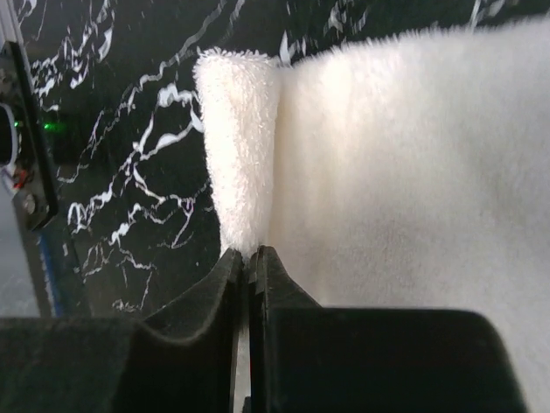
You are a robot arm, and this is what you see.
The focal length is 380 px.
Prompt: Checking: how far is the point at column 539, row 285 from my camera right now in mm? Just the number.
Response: 118

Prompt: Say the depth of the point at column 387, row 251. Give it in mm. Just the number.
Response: 149

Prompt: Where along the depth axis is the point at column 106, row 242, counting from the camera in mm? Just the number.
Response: 310

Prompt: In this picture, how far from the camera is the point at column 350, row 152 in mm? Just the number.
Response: 158

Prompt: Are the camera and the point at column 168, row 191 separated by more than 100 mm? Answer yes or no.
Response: yes

